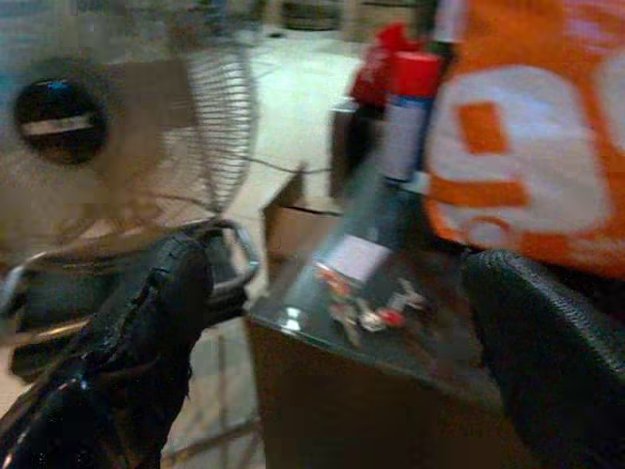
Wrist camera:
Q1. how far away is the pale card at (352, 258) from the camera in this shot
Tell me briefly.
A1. Approximately 47.8 cm.

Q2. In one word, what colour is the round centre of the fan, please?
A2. Black

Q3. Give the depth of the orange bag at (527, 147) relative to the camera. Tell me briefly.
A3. The orange bag at (527, 147) sits about 41.6 cm away.

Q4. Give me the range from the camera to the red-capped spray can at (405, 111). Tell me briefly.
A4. Maybe 59.8 cm.

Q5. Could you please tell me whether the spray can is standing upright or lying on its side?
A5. Standing upright

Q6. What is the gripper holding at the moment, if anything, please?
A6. Nothing

